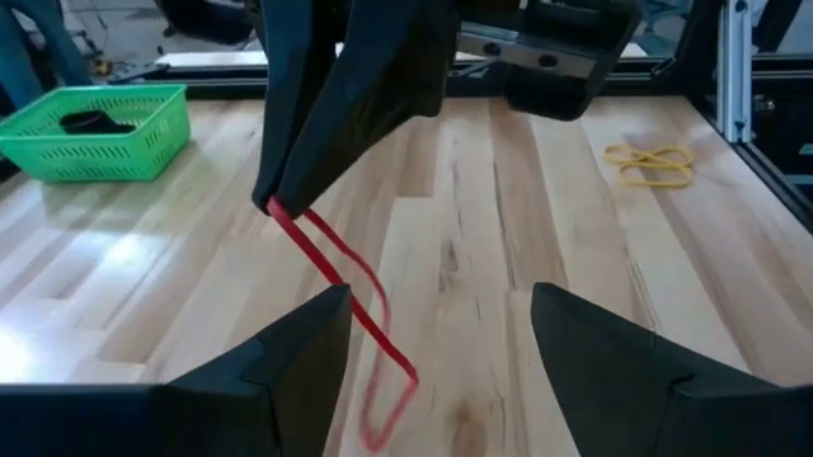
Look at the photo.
The distance from the fingertips to the green basket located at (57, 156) is 17.6in.
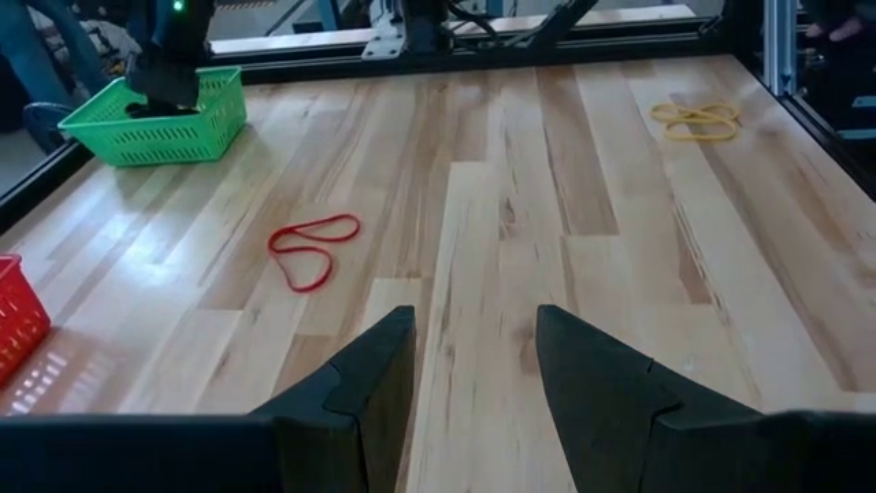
The distance from the fingertips to the green basket located at (171, 138) is 17.6in.
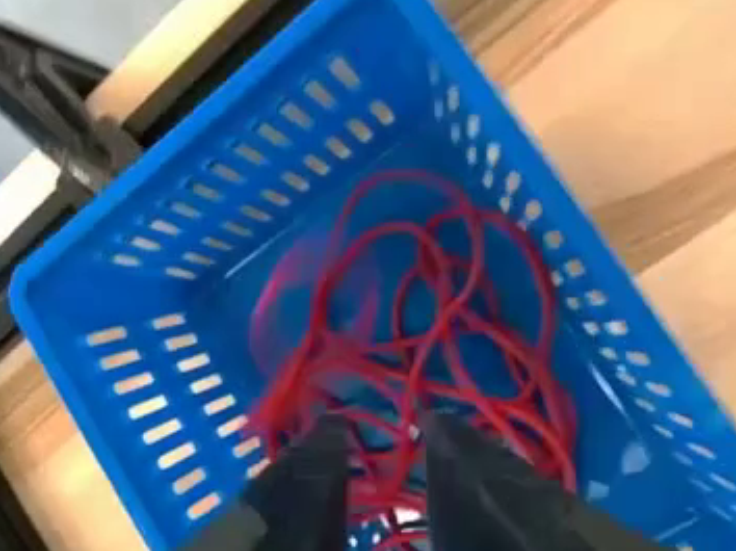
The distance from the fingertips to the blue basket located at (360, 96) is 3.4in.
